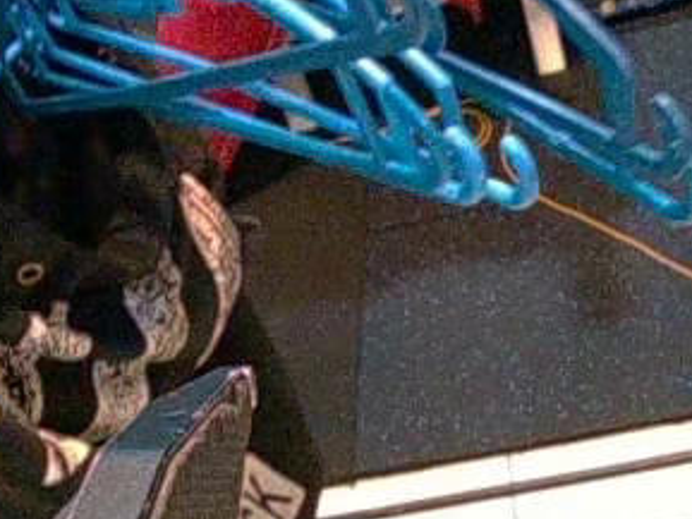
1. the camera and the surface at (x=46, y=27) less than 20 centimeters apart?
No.
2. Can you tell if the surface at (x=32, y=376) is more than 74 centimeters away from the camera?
No.
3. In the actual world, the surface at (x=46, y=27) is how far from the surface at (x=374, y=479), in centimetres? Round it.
75
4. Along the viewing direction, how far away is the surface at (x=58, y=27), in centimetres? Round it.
37
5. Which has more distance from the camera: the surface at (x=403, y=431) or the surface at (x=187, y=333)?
surface at (x=403, y=431)
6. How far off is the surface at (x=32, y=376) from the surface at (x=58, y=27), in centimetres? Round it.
15
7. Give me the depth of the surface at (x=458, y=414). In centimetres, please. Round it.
106
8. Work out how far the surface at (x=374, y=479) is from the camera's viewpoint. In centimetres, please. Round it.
104
